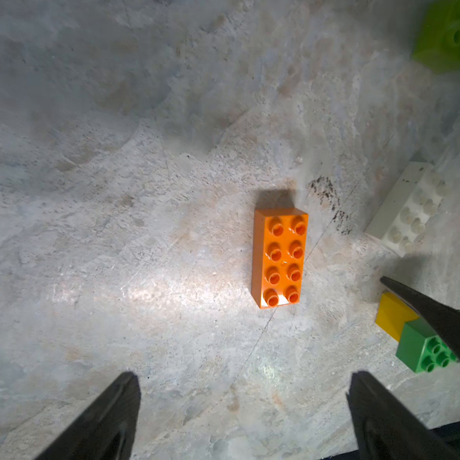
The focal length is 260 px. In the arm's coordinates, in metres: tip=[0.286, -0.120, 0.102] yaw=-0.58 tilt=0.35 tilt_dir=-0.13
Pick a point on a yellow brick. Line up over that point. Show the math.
Yellow brick: at (395, 313)
Spot straight below the gripper: (202, 269)
Offset right in the picture ≈ 0.167 m
Offset up in the picture ≈ -0.057 m
Picture right, in the arm's axes = (cos(yaw), sin(yaw)) = (cos(-0.58), sin(-0.58)) = (0.836, -0.548)
Picture up, in the arm's axes = (-sin(yaw), cos(yaw)) = (0.548, 0.836)
Move = offset right × picture right + offset up × picture up = 0.167 × (0.836, -0.548) + (-0.057) × (0.548, 0.836) = (0.108, -0.139) m
Goal = tip + move = (0.286, -0.120) + (0.108, -0.139) = (0.394, -0.259) m
Distance to move = √(0.108² + (-0.139)²) = 0.176 m
Lined up before the move (within 0.02 m)? 0.176 ≥ 0.02, so no
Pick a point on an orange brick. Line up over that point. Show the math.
Orange brick: at (280, 225)
Spot straight below the gripper: (202, 269)
Offset right in the picture ≈ 0.047 m
Offset up in the picture ≈ 0.032 m
Picture right, in the arm's axes = (cos(yaw), sin(yaw)) = (cos(-0.58), sin(-0.58)) = (0.836, -0.548)
Picture up, in the arm's axes = (-sin(yaw), cos(yaw)) = (0.548, 0.836)
Move = offset right × picture right + offset up × picture up = 0.047 × (0.836, -0.548) + 0.032 × (0.548, 0.836) = (0.057, 0.001) m
Goal = tip + move = (0.286, -0.120) + (0.057, 0.001) = (0.343, -0.119) m
Distance to move = √(0.057² + 0.001²) = 0.057 m
Lined up before the move (within 0.02 m)? 0.057 ≥ 0.02, so no
